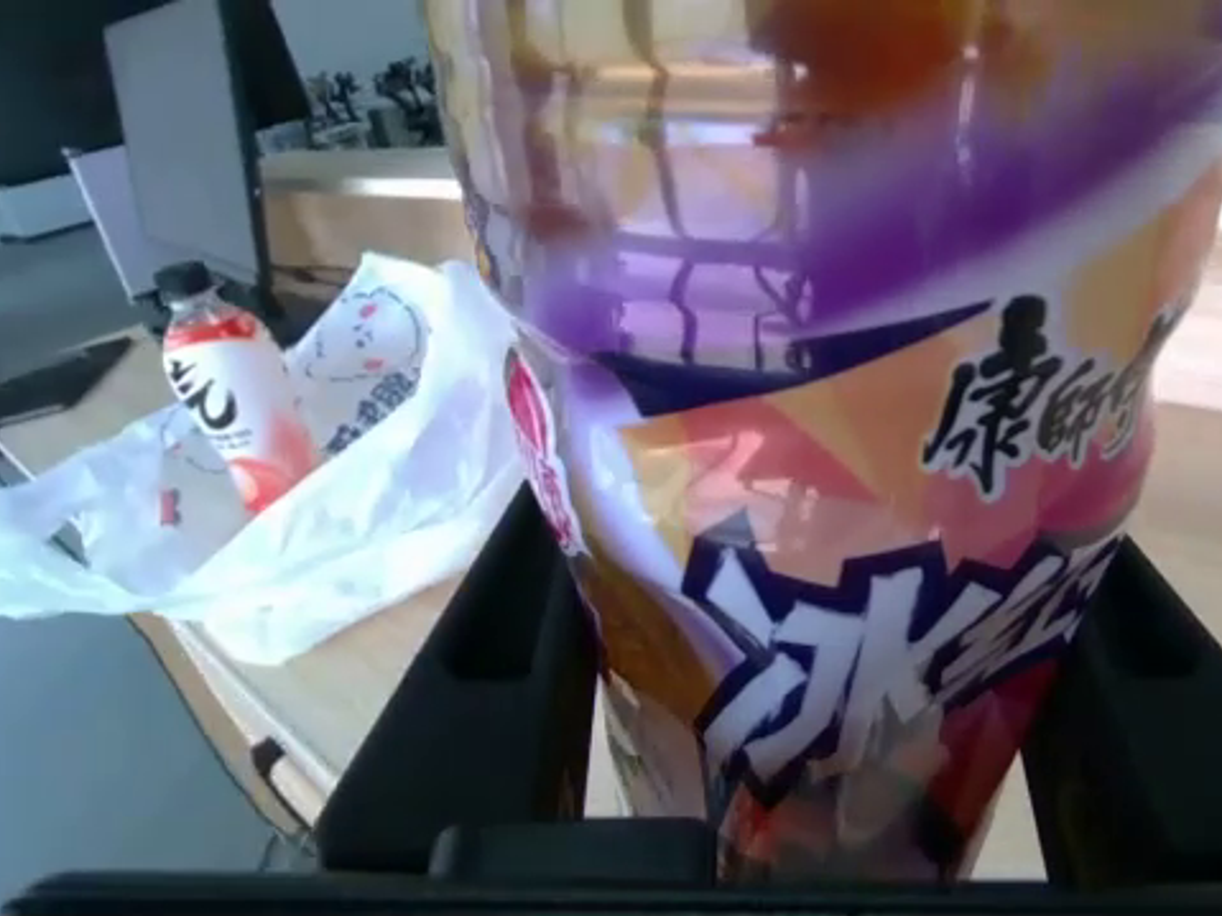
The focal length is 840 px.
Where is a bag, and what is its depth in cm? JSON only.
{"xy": [279, 575], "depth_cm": 47.0}
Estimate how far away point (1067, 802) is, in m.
0.09
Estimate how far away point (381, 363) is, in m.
0.64
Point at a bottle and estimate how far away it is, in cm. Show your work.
Location: (220, 355)
Opposite edges: (185, 406), (278, 347)
Apparent size = sqrt((278 - 185)^2 + (406 - 347)^2) = 110 px
Real size ≈ 7.2 cm
Depth = focal length * real size / apparent size = 840 * 7.2 / 110 = 55.0 cm
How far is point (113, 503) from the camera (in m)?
0.52
